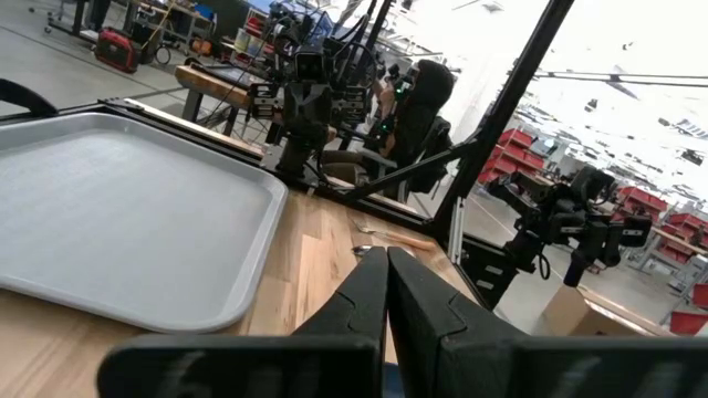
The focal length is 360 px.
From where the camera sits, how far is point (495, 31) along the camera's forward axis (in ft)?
14.758

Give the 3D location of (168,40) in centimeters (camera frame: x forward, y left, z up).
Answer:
(473.2, 250.2, 215.5)

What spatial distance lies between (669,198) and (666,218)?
9.24 inches

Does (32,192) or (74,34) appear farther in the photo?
(74,34)

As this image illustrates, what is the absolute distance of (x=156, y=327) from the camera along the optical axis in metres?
0.280

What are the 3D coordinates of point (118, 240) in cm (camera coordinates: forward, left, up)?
(37.4, 25.0, -4.1)

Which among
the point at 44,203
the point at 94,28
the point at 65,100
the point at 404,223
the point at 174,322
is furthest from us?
the point at 94,28

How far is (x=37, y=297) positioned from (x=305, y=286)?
0.251 m

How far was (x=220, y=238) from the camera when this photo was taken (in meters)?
0.458

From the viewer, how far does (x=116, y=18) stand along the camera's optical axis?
182.09 inches

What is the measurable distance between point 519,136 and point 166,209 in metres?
5.025

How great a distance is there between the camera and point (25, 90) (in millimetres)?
509

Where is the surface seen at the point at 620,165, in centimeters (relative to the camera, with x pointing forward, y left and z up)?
(429.2, -319.4, 44.3)

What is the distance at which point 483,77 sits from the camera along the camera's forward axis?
4.646m

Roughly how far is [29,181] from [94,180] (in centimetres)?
6.6

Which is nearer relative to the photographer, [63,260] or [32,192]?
[63,260]

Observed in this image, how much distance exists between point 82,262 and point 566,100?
516.7 cm

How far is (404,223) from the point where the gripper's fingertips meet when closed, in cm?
70.6

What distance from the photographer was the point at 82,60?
3.883 m

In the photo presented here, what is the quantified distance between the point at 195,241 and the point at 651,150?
17.132 ft

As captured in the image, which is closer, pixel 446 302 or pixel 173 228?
pixel 446 302

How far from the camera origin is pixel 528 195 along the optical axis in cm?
87.6

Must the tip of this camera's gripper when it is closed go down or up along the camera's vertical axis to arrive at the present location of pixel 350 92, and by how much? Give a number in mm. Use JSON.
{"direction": "up", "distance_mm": 198}

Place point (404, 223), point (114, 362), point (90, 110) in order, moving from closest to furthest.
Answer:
point (114, 362)
point (90, 110)
point (404, 223)

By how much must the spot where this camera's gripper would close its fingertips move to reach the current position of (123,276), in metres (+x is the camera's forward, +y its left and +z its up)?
(0.221, 0.227, -0.051)

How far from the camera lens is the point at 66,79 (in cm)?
315.7

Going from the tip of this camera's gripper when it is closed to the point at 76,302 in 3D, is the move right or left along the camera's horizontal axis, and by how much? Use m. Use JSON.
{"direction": "left", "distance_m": 0.220}
